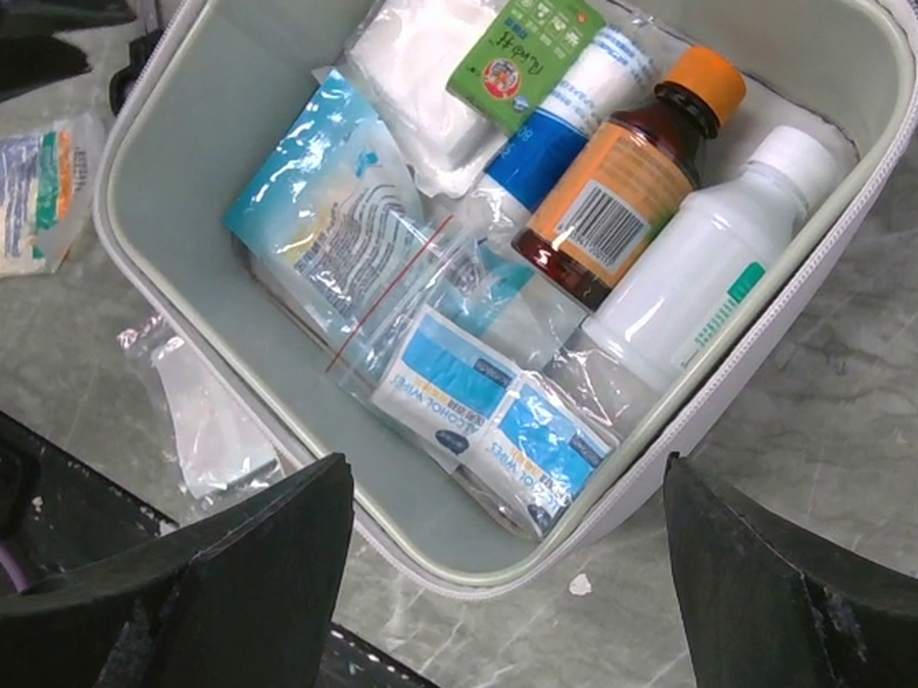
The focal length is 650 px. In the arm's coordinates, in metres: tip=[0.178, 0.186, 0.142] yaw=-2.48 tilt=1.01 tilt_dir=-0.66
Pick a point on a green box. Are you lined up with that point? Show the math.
Green box: pixel (530, 45)
Going straight down, the gripper lands at: (617, 461)
Offset right in the picture ≈ -0.031 m
Offset up in the picture ≈ 0.166 m
Picture right, in the arm's axes = (cos(yaw), sin(yaw)) = (cos(-2.48), sin(-2.48)) = (-0.789, -0.614)
Picture up, in the arm's axes = (-sin(yaw), cos(yaw)) = (0.614, -0.789)
Move = offset right × picture right + offset up × picture up = -0.031 × (-0.789, -0.614) + 0.166 × (0.614, -0.789) = (0.126, -0.112) m
Target = tip + move = (0.178, 0.186) + (0.126, -0.112) = (0.304, 0.074) m
Distance to move = √(0.126² + (-0.112)²) = 0.169 m
Lined up (within 0.02 m)? 0.169 ≥ 0.02, so no
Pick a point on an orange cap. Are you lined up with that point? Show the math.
Orange cap: pixel (703, 70)
Going straight down, the gripper lands at: (617, 461)
Offset right in the picture ≈ 0.037 m
Offset up in the picture ≈ 0.140 m
Picture right, in the arm's axes = (cos(yaw), sin(yaw)) = (cos(-2.48), sin(-2.48)) = (-0.789, -0.614)
Picture up, in the arm's axes = (-sin(yaw), cos(yaw)) = (0.614, -0.789)
Move = offset right × picture right + offset up × picture up = 0.037 × (-0.789, -0.614) + 0.140 × (0.614, -0.789) = (0.057, -0.133) m
Target = tip + move = (0.178, 0.186) + (0.057, -0.133) = (0.235, 0.053) m
Distance to move = √(0.057² + (-0.133)²) = 0.145 m
Lined up (within 0.02 m)? 0.145 ≥ 0.02, so no
